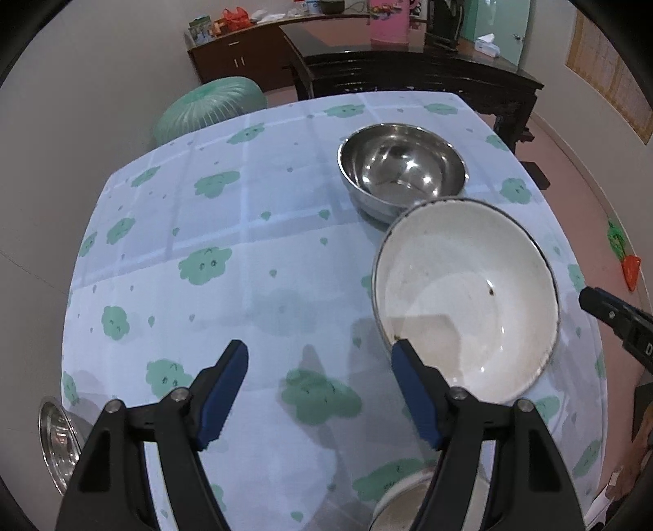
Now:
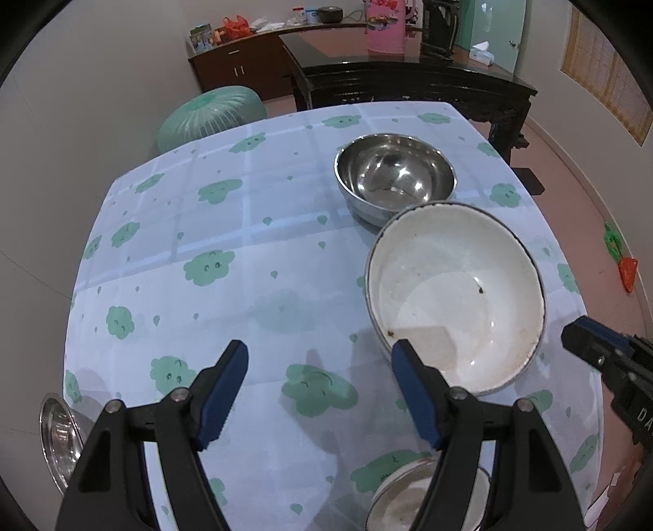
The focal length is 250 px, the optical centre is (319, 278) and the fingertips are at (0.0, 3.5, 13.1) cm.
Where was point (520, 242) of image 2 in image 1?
[534, 241]
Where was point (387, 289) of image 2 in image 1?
[393, 290]
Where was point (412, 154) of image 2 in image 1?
[421, 146]
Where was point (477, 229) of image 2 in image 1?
[489, 227]
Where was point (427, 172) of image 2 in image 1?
[437, 165]
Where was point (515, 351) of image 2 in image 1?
[526, 358]
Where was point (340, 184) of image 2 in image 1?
[344, 176]
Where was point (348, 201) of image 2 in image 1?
[352, 194]
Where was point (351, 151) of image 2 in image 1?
[355, 141]
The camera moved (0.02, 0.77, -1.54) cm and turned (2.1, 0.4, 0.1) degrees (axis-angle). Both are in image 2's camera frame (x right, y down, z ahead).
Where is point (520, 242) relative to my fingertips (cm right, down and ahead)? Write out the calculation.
In image 1: (534, 241)
Lens distortion: too large to triangulate
Depth by eye ≈ 16.7 cm
Right of the camera ≈ 17.7 cm
Down from the camera ≈ -3.2 cm
From the fingertips = (right, down, depth) - fingertips = (17.7, -3.2, 16.7) - (0.0, 3.5, 13.1) = (17.7, -6.7, 3.6) cm
Between the fingers? no
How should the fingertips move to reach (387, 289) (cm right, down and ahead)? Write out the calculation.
In image 1: (393, 290)
Lens distortion: small
Without the rotation = (393, 290) rotated by (-2.1, -0.4, -0.1) degrees = (391, 299)
Disparity in y = 299 - 289 = 10 px
Pixels from centre = 299 - 278 = 21 px
Depth = (focal length × move down - pixels from centre × move ahead) / disparity = (250 × 0.77 - 21 × (-1.54)) / 10 = (192.5 - (-32.34)) / 10 = 224.84 / 10 = 22.5 cm
Right of the camera = (x - centre x) × depth / focal length = (387 - 319) × 22.5 / 250 = 6.1 cm
Down from the camera = (y - centre y) × depth / focal length = (289 - 278) × 22.5 / 250 = 1.0 cm
From the fingertips = (right, down, depth) - fingertips = (6.1, 1.0, 22.5) - (0.0, 3.5, 13.1) = (6.1, -2.5, 9.4) cm
Between the fingers? no
